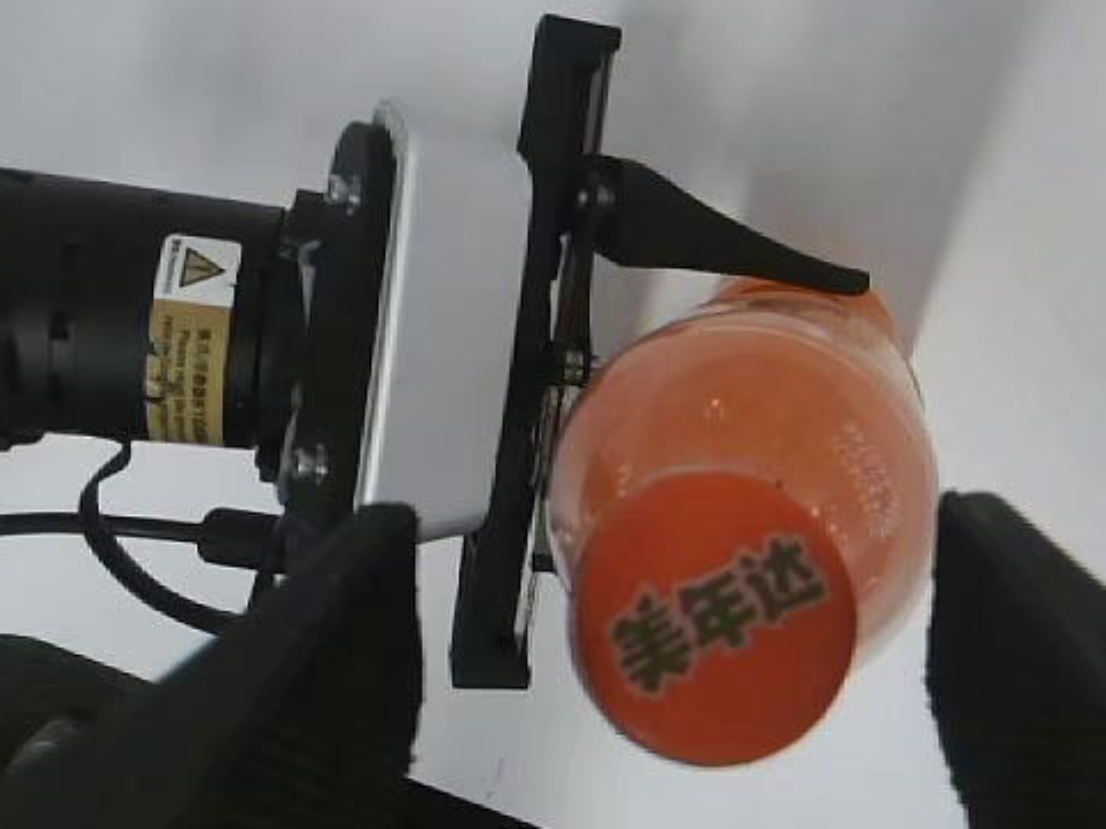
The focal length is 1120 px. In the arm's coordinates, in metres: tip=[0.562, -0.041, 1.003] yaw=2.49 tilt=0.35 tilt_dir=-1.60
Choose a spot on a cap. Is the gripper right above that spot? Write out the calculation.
Cap: at (714, 657)
Where the gripper would land: (678, 584)
Error right in the image ~ 0.005 m
Error up in the image ~ -0.005 m
Image right, in the arm's axes = (cos(yaw), sin(yaw)) = (cos(2.49), sin(2.49)) = (-0.795, 0.606)
Image up, in the arm's axes = (-sin(yaw), cos(yaw)) = (-0.606, -0.795)
Move = error right * image right + error up * image up = 0.005 * (-0.795, 0.606) + (-0.005) * (-0.606, -0.795) = (-0.001, 0.007) m
Goal = tip + move = (0.562, -0.041) + (-0.001, 0.007) = (0.561, -0.034) m
Distance to move = sqrt((-0.001)**2 + 0.007**2) = 0.007 m
Lined up (within 0.02 m)? 0.007 < 0.02, so yes
